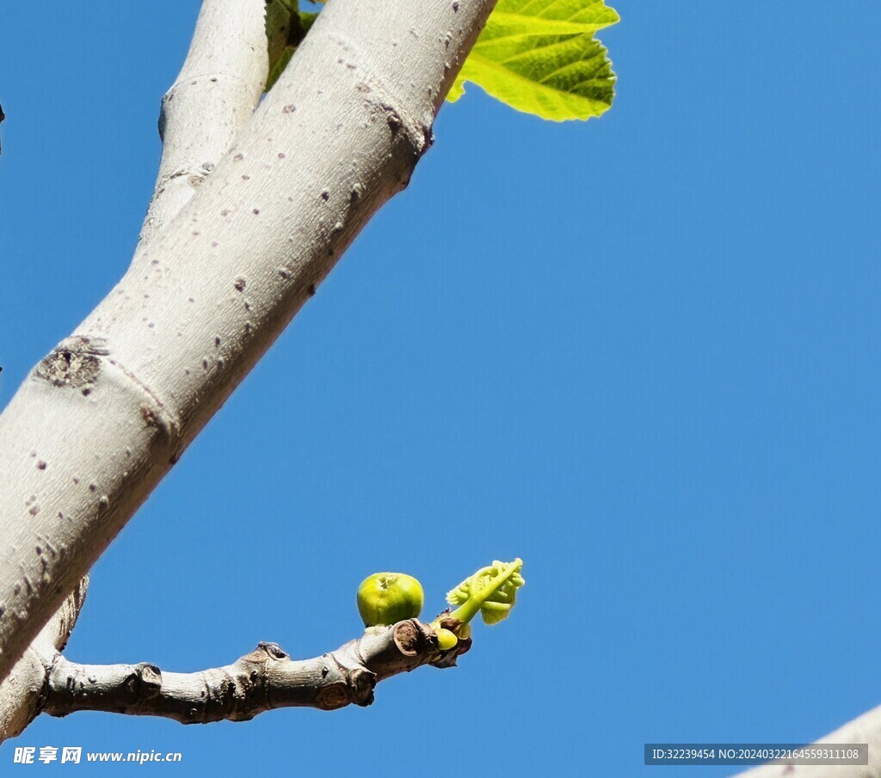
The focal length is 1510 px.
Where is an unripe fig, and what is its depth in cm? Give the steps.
Position in the image: (389, 598)
Endpoints: (358, 603), (422, 593)
Size in the image = √((422 - 358)² + (603 - 593)²) = 65 px
Physical size ≈ 1.7 cm
Distance from the camera = focal length × physical size / size in the image = 1510 × 1.7 / 65 = 39.5 cm
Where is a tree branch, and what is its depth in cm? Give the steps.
Position in the image: (250, 679)
Endpoints: (42, 707), (469, 644)
Size in the image = √((469 - 42)² + (707 - 644)²) = 432 px
Physical size ≈ 10.7 cm
Distance from the camera = focal length × physical size / size in the image = 1510 × 10.7 / 432 = 37.4 cm
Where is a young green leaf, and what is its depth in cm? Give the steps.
Position in the image: (487, 592)
Endpoints: (448, 617), (522, 566)
Size in the image = √((522 - 448)² + (617 - 566)²) = 90 px
Physical size ≈ 2.3 cm
Distance from the camera = focal length × physical size / size in the image = 1510 × 2.3 / 90 = 38.6 cm
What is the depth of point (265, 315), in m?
0.24
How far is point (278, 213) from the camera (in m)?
0.24
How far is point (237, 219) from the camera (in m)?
0.24
